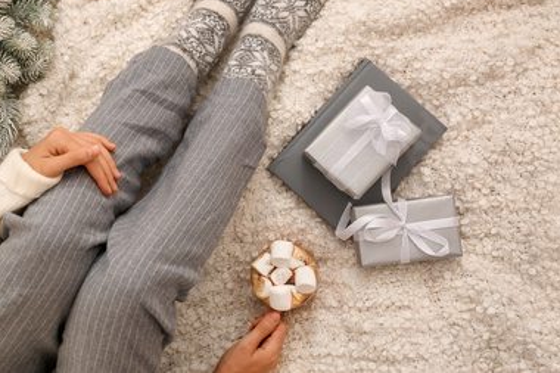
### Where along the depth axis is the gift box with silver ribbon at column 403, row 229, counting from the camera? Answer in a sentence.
Relative to the camera, the gift box with silver ribbon at column 403, row 229 sits at a depth of 110.8 centimetres.

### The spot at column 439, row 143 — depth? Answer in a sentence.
The distance from the camera to the spot at column 439, row 143 comes out to 114.5 centimetres.

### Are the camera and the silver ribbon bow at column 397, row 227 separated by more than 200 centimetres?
No.

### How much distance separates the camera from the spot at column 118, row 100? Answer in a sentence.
The camera sees the spot at column 118, row 100 at a depth of 107.0 centimetres.

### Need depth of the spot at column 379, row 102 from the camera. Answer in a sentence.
The spot at column 379, row 102 is at a depth of 110.9 centimetres.

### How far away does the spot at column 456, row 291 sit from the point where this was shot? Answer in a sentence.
In this image, the depth of the spot at column 456, row 291 is roughly 111.1 centimetres.

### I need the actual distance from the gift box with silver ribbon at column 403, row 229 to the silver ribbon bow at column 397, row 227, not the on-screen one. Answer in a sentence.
Going straight from the gift box with silver ribbon at column 403, row 229 to the silver ribbon bow at column 397, row 227 covers 0.8 centimetres.

